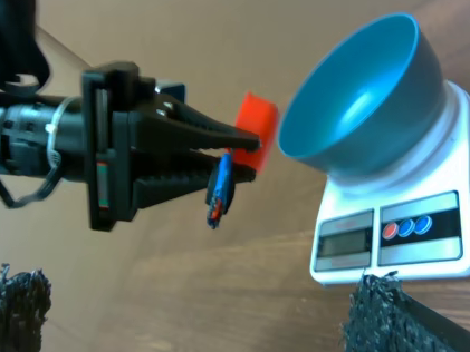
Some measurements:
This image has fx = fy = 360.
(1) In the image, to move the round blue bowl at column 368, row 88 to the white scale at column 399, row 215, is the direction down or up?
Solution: Down
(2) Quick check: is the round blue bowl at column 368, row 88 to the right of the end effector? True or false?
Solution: True
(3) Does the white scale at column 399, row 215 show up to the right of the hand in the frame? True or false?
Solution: True
